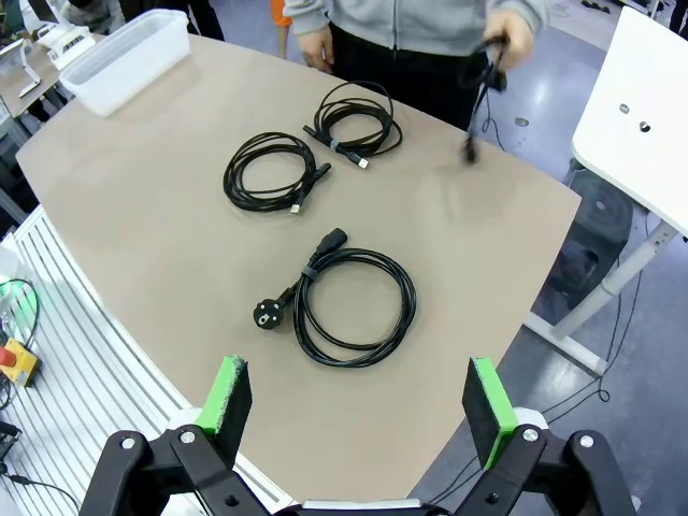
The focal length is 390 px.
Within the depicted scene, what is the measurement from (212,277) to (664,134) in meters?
0.955

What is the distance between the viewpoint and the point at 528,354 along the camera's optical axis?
50.45 inches

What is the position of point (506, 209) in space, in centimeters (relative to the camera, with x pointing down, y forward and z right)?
(-8.5, 54.7, 23.8)

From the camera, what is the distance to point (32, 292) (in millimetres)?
720

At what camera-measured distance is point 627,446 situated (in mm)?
1059

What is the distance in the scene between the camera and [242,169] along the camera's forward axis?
61.7 cm

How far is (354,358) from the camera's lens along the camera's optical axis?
45.7 cm

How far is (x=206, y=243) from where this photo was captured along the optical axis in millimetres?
557

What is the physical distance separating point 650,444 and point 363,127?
58.90 inches

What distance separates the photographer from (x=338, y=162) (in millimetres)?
611

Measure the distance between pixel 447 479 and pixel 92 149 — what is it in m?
1.379

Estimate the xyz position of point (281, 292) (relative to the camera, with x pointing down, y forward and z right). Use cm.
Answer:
(3.5, 51.0, -8.6)

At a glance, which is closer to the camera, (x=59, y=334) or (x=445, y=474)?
(x=59, y=334)

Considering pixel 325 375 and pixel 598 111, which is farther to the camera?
pixel 598 111

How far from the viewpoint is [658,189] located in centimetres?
55.9

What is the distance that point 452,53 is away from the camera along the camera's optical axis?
75.5cm

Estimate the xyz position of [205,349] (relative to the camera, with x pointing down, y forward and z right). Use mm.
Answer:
(108, 478, -182)

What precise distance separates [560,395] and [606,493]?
4.557 feet

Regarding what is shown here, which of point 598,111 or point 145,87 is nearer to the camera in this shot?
point 598,111

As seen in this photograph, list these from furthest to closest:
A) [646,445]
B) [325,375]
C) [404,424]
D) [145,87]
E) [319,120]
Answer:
[646,445]
[145,87]
[319,120]
[325,375]
[404,424]

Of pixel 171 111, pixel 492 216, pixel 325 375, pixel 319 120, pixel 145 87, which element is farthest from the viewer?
pixel 145 87

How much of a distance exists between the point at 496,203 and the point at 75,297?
83.7cm

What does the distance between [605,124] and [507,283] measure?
0.475 meters
